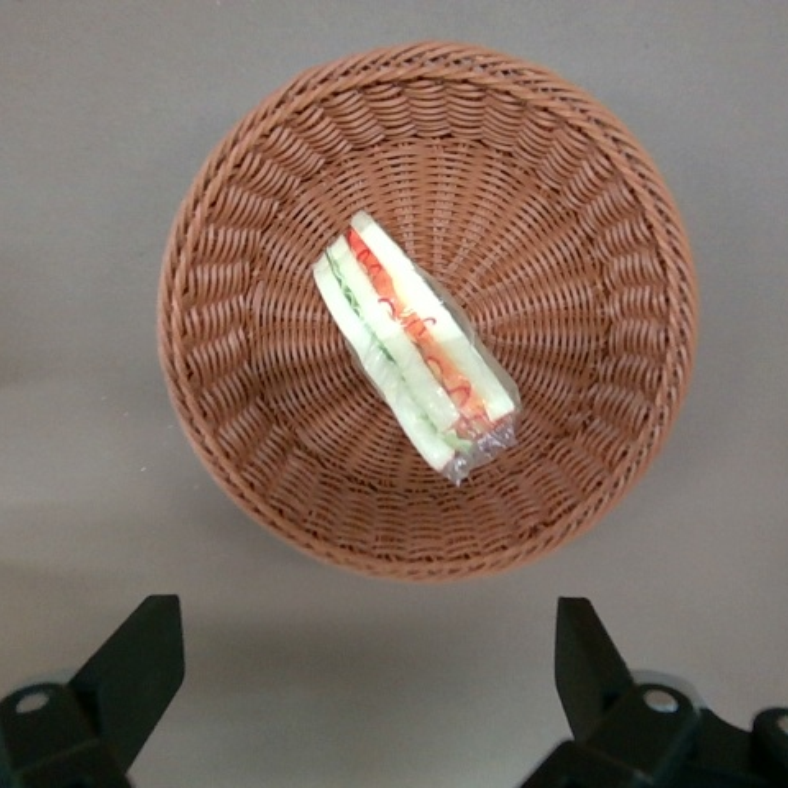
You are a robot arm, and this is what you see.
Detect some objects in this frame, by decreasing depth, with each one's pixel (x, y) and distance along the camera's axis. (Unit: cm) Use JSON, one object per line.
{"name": "brown wicker basket", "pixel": [562, 240], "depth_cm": 37.5}
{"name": "wrapped sandwich", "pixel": [450, 398], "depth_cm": 28.8}

